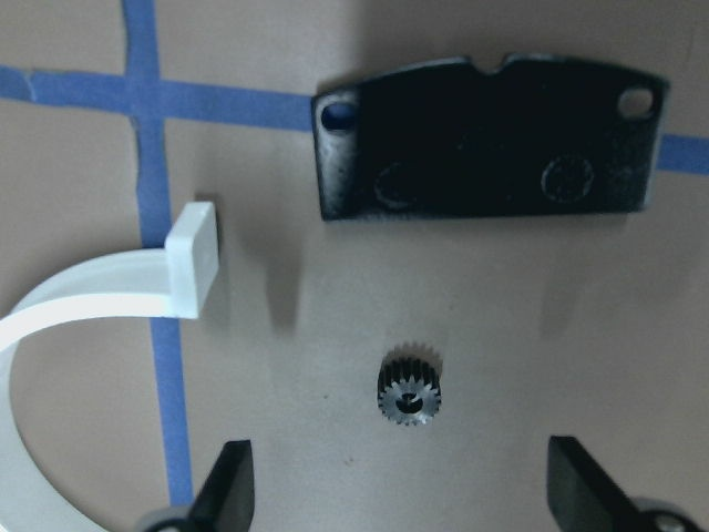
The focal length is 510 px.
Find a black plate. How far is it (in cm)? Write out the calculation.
Pixel: (487, 137)
Edge pixels: (313, 143), (659, 132)
Size in the image = √((659 - 313)² + (143 - 132)²) = 346 px
Real size ≈ 8.9 cm
Depth = focal length × real size / size in the image = 510 × 8.9 / 346 = 13.1 cm
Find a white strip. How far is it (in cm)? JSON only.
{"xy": [100, 289], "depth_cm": 14.6}
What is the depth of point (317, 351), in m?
0.178
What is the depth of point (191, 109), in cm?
14.3
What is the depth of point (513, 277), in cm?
16.3
